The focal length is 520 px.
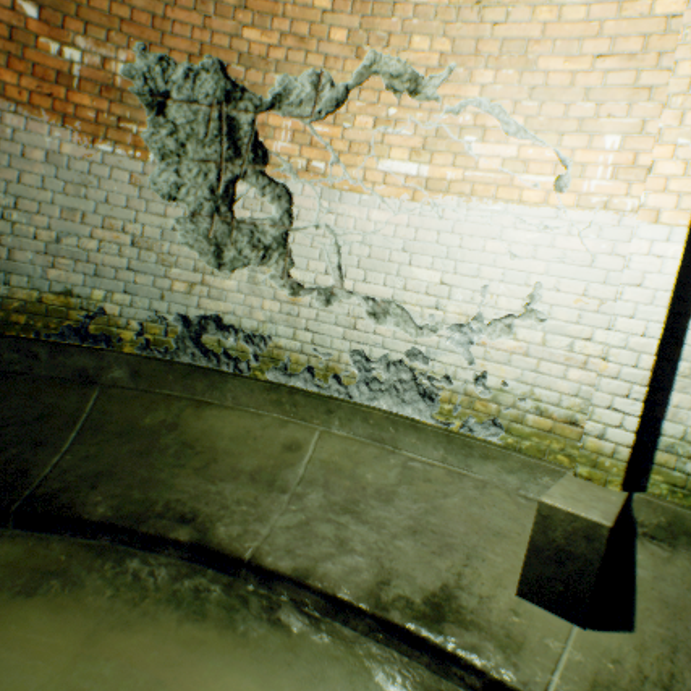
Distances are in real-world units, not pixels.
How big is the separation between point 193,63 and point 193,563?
3441 millimetres

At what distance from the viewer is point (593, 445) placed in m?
3.07

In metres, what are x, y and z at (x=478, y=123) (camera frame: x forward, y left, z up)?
(3.55, -0.93, 1.54)

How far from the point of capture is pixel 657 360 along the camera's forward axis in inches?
121

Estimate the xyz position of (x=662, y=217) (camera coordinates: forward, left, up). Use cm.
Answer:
(287, -181, 73)

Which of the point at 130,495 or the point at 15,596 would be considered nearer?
the point at 15,596

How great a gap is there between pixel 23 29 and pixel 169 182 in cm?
130

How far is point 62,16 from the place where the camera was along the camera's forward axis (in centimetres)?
366

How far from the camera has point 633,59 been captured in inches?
120

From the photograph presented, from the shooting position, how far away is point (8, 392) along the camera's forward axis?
145 inches

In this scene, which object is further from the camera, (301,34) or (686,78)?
(301,34)

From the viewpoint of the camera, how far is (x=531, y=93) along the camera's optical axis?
3376mm

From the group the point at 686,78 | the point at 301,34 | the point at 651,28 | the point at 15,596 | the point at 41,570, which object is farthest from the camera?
the point at 301,34

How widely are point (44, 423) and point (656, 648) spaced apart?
3.77m

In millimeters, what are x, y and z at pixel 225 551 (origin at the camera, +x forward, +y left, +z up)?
(2679, 606, -1049)

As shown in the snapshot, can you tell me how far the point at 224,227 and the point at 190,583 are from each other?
260 cm

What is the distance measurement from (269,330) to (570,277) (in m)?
2.25

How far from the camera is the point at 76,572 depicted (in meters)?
2.49

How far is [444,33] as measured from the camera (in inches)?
138

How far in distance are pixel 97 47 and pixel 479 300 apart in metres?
3.26

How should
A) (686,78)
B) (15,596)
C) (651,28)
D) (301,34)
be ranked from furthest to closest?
(301,34) → (651,28) → (686,78) → (15,596)

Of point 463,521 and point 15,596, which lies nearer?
point 15,596

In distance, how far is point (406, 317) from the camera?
12.6 feet
